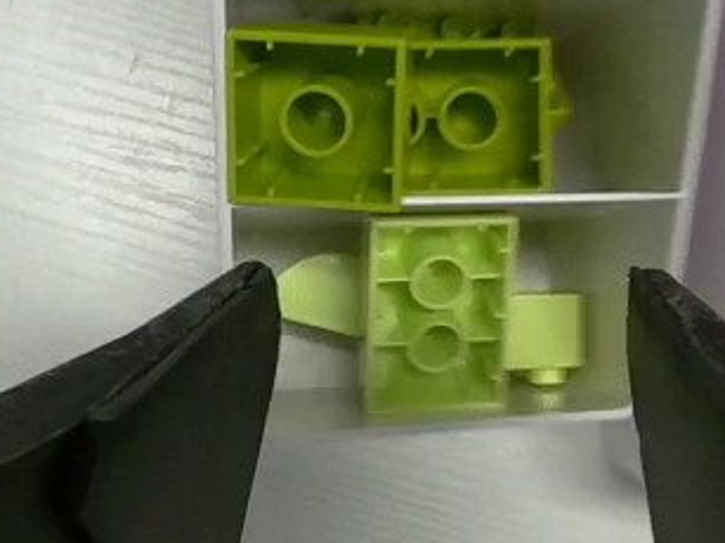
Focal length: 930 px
depth of the green brick at (315,90)

16.5 centimeters.

In the real world, how wide is the green brick at (315,90)?

3.2 centimeters.

